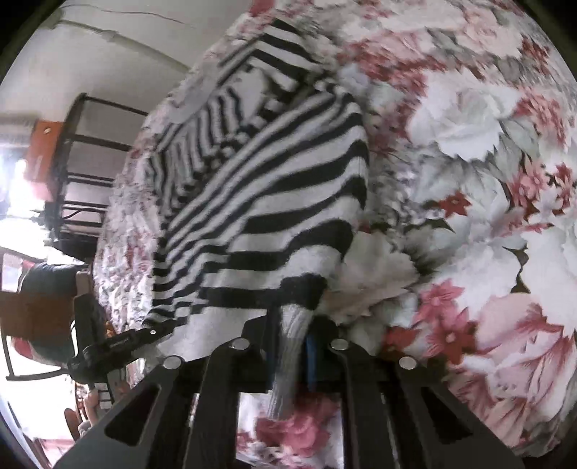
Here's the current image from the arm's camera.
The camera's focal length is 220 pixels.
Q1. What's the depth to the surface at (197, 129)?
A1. About 30.0 cm.

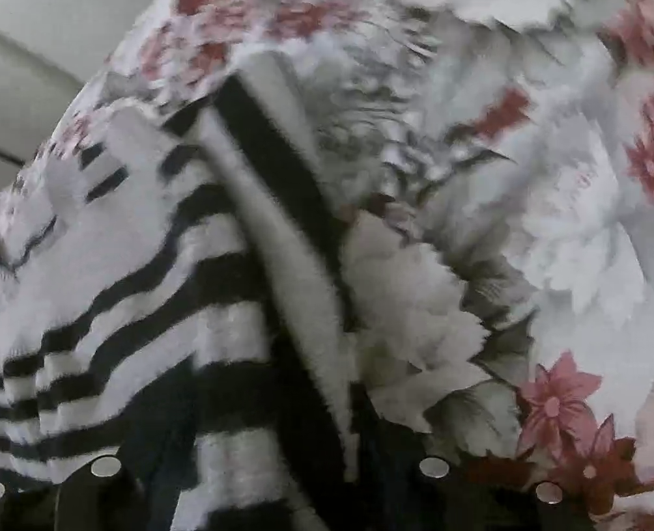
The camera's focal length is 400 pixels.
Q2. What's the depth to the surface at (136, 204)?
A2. About 16.9 cm.

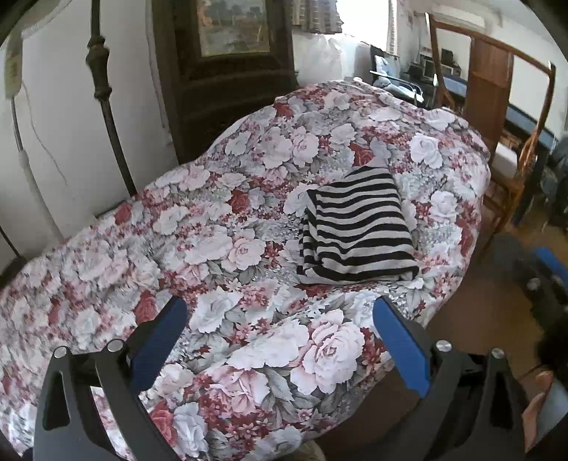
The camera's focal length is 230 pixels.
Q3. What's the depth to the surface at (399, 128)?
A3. About 44.0 cm.

